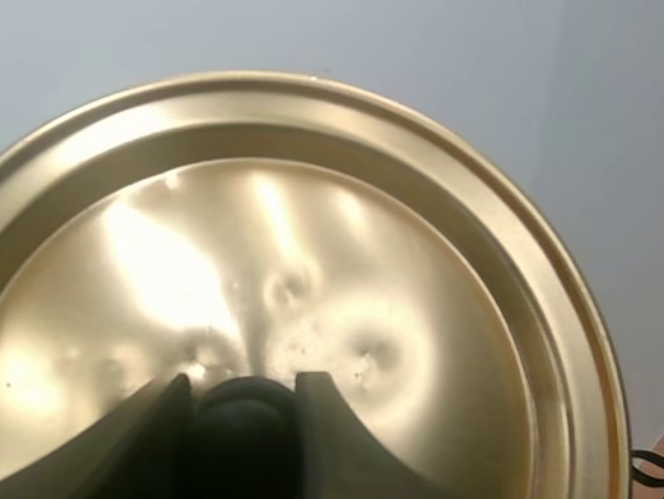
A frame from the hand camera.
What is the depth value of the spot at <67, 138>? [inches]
Around 5.9 inches
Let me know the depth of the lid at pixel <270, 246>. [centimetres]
Around 15.7 centimetres
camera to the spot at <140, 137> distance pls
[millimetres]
Around 153 millimetres
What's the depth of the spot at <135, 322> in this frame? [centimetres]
Around 15.0 centimetres
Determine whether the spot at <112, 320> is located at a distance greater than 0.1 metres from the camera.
Yes
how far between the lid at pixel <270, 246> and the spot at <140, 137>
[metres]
Around 0.044 metres
